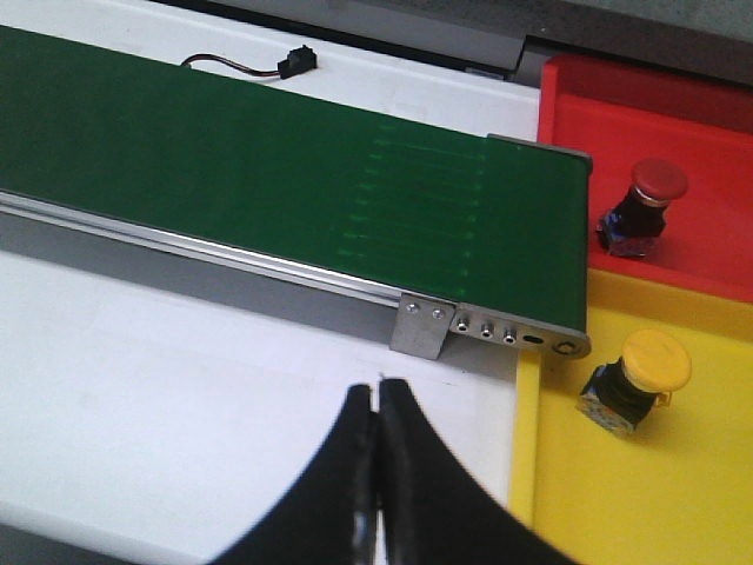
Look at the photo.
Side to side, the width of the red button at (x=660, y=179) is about 1.5 in.
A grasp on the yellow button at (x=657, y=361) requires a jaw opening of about 1.4 in.
